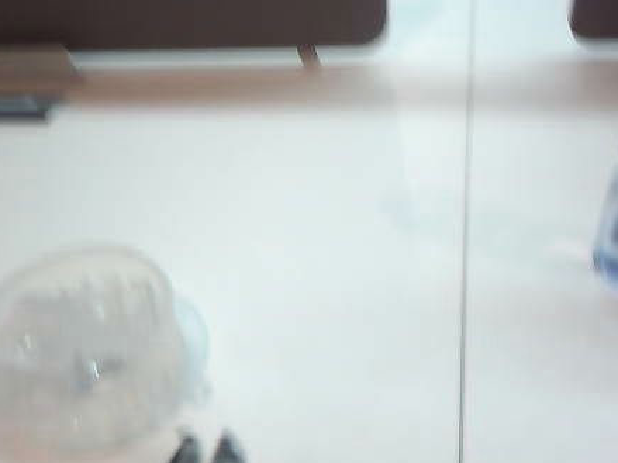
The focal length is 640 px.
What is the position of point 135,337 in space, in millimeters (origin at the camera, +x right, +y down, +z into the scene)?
(-129, 79, 475)

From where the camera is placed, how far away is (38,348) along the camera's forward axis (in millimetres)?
480

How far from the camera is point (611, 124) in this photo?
664 mm

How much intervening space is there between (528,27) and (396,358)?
52.0cm

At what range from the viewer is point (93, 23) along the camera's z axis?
820 millimetres

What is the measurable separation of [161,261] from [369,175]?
0.224 m

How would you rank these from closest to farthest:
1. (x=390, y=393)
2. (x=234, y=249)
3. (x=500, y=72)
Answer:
(x=390, y=393), (x=234, y=249), (x=500, y=72)

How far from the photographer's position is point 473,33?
82.4cm

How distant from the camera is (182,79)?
83.1 cm

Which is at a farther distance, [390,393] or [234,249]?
[234,249]

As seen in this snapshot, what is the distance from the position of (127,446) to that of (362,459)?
0.555 ft

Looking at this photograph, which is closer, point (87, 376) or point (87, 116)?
point (87, 376)

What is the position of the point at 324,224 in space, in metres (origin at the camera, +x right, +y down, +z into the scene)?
(0.015, -0.007, 0.608)

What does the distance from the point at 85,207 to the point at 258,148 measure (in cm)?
19.7

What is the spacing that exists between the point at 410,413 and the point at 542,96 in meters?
0.412

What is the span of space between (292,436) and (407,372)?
98 mm

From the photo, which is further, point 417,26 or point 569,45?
point 417,26

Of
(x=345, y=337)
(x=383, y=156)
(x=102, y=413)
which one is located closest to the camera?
(x=102, y=413)

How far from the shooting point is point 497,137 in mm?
671

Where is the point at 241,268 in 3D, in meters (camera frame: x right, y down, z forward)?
(-0.061, 0.033, 0.579)

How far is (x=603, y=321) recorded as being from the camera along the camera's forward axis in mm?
502

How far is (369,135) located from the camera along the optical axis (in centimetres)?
69.8

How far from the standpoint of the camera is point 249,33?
2.593 feet
